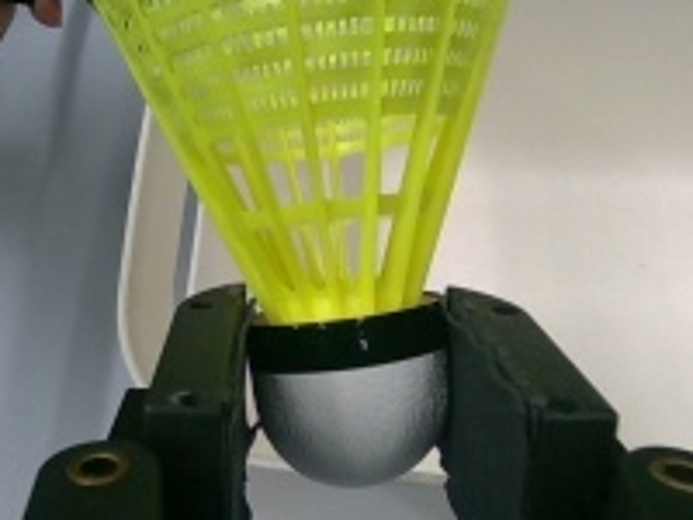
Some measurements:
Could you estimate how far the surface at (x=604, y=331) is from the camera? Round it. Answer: 32 centimeters
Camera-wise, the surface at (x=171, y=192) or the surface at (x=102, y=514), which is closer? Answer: the surface at (x=102, y=514)
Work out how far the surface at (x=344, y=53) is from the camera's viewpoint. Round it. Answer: 8 centimeters
